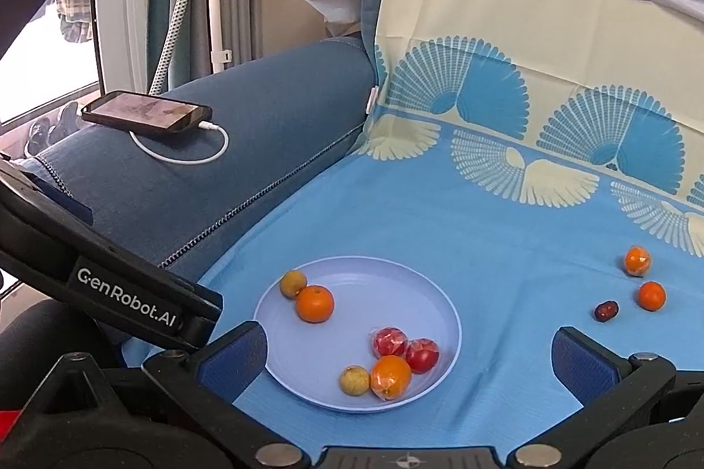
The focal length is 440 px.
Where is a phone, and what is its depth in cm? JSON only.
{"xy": [124, 110], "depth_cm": 41.3}
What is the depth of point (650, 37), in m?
0.617
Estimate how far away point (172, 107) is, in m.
0.441
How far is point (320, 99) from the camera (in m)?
0.653
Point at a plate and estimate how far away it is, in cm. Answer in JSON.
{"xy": [376, 293], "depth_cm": 46.5}
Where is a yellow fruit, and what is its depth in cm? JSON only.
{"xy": [294, 280], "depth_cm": 43.1}
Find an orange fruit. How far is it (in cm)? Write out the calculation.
Position in the image: (313, 301)
Edge pixels: (295, 304), (334, 304)
Size in pixels = 334 - 295 = 39 px
True size ≈ 3.9 cm
Distance = focal length × true size / size in pixels = 440 × 3.9 / 39 = 44.0 cm
